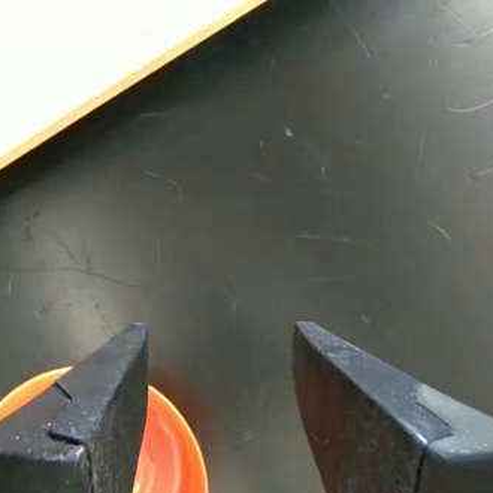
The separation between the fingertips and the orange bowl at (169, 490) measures 0.188 m.
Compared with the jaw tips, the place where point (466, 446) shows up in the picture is lower.
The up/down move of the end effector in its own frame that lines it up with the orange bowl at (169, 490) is 0.152 m down.
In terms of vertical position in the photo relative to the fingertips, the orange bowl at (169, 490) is further down.
